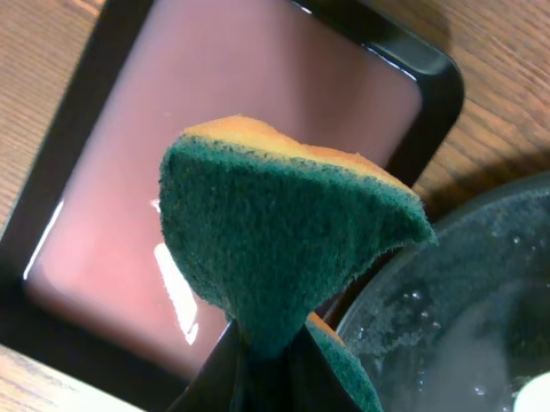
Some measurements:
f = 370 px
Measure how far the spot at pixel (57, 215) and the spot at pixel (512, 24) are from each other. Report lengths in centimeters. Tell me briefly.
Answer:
Close to 31.2 cm.
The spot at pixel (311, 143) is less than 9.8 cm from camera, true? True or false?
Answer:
False.
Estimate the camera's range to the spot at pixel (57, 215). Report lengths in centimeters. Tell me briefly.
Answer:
I'd say 24.1 cm.
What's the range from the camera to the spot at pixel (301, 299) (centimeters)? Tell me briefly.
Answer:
The depth is 7.6 cm.
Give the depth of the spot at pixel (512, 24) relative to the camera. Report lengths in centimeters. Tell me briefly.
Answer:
It's roughly 22.9 cm from the lens.
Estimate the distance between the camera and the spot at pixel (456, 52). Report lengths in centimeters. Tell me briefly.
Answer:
About 23.1 cm from the camera.
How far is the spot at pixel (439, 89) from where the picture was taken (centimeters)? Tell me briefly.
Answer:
Roughly 21.4 cm from the viewpoint.
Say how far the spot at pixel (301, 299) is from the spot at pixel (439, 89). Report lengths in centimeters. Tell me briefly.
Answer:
Approximately 18.5 cm.
